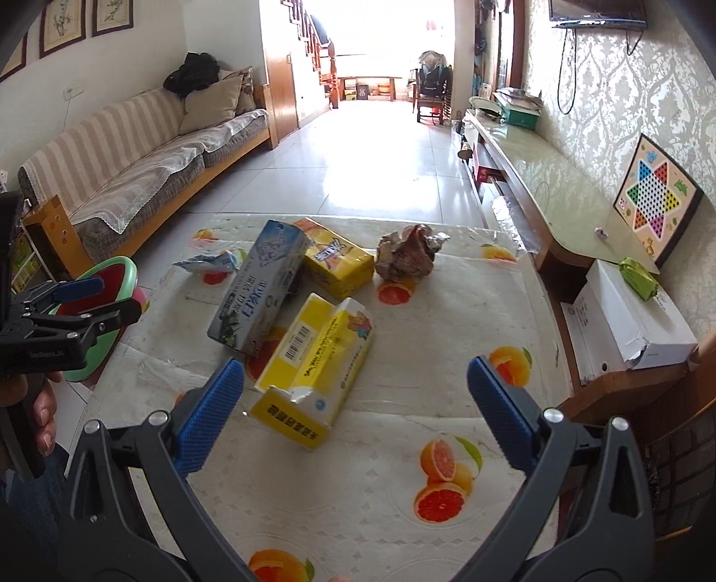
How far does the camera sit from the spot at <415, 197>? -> 54.1 inches
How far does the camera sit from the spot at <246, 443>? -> 7.8 inches
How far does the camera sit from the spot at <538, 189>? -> 24.6 inches
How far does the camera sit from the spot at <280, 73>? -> 74.2 inches
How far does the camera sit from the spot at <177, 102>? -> 55.4 inches
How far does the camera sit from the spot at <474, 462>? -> 7.0 inches
